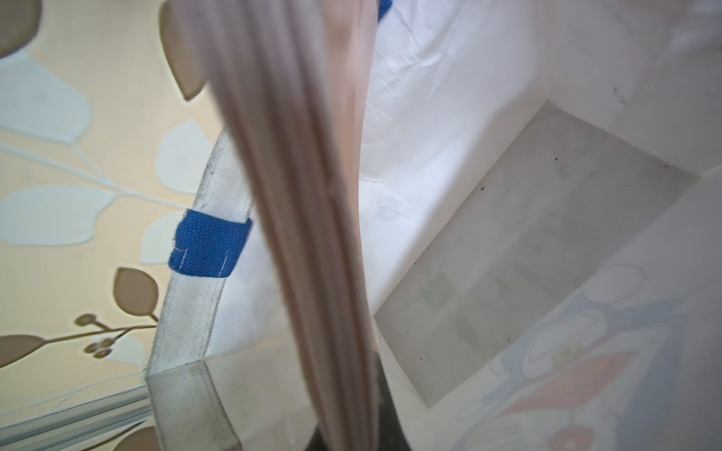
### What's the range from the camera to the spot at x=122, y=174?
~10.4 inches.

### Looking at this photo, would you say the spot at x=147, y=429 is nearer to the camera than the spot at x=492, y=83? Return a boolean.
False

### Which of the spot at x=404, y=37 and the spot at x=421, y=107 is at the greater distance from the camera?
The spot at x=421, y=107.

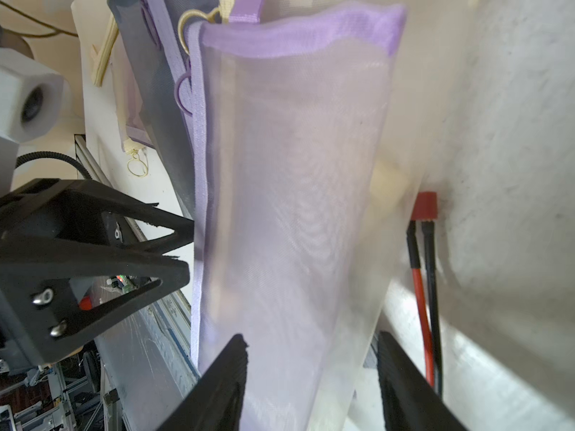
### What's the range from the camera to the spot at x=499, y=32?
~2.9 inches.

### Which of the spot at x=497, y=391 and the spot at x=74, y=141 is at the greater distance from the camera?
The spot at x=74, y=141.

